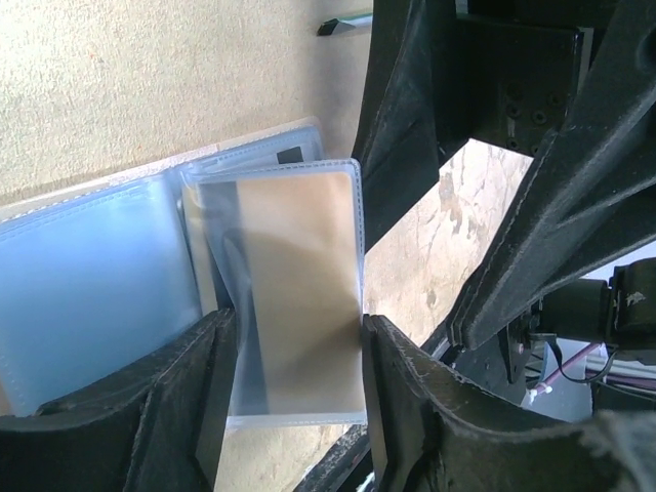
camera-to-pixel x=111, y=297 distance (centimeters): 13.0
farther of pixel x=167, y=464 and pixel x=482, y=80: pixel x=482, y=80
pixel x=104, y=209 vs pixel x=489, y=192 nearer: pixel x=104, y=209
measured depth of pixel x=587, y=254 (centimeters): 13.1
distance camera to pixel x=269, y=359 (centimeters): 15.0
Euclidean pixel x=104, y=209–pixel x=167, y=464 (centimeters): 7.8
